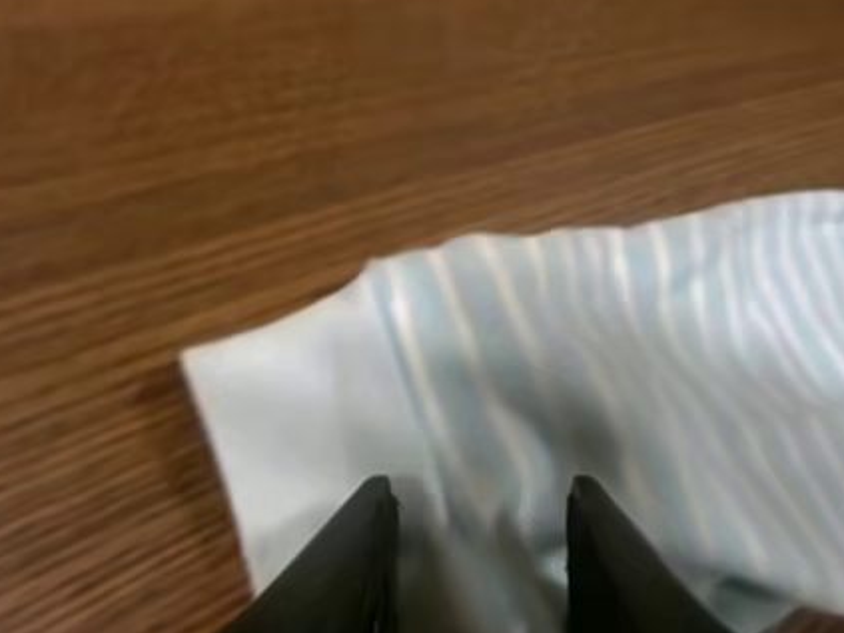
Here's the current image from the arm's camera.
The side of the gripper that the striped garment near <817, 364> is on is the right.
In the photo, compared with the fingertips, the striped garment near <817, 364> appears higher.
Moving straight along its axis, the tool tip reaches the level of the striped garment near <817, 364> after 65 mm.
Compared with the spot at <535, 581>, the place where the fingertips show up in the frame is higher.
